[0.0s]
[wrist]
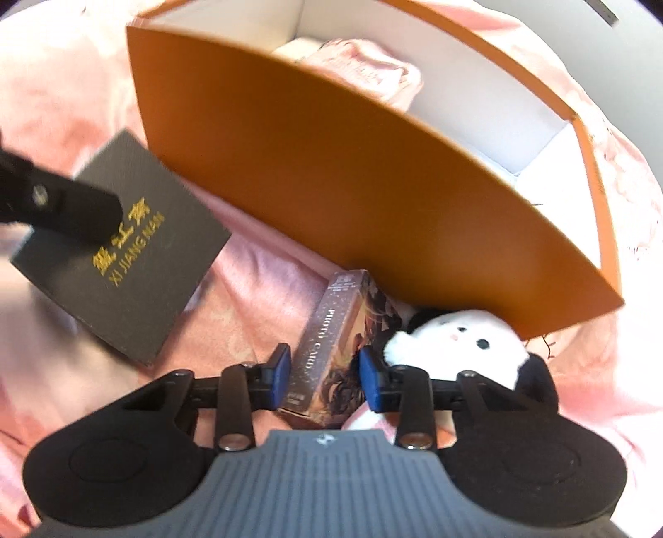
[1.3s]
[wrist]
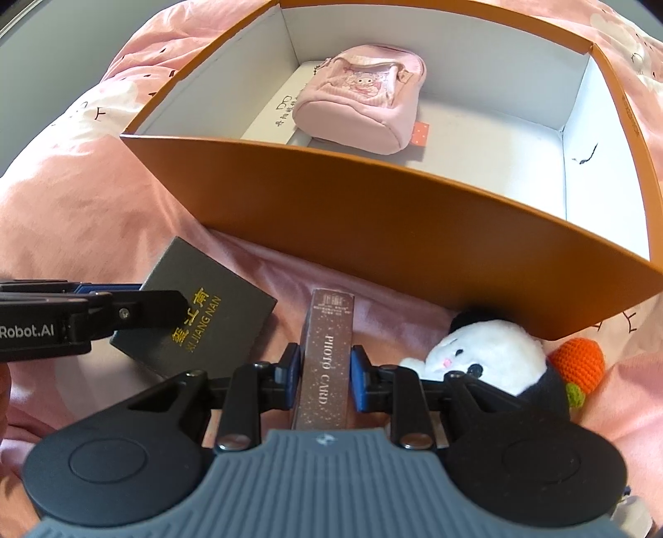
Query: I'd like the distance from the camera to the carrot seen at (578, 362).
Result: 14.2 cm
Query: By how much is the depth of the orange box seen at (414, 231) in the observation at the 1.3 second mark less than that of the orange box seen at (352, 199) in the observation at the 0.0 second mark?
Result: 2.2 cm
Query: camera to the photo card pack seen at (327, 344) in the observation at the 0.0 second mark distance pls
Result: 13.1 cm
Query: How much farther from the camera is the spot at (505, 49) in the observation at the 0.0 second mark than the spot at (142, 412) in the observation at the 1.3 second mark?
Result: 25.5 cm
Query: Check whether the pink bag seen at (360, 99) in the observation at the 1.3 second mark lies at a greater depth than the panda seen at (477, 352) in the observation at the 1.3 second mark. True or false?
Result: true
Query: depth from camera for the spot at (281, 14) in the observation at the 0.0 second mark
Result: 20.5 cm
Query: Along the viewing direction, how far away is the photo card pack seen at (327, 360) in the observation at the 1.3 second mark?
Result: 13.2 cm
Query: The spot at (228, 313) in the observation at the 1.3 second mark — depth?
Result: 16.5 cm
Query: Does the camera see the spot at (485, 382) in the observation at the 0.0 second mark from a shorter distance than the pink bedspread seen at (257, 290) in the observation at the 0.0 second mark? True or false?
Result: true
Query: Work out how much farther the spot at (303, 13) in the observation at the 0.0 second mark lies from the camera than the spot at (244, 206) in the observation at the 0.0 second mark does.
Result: 3.9 cm
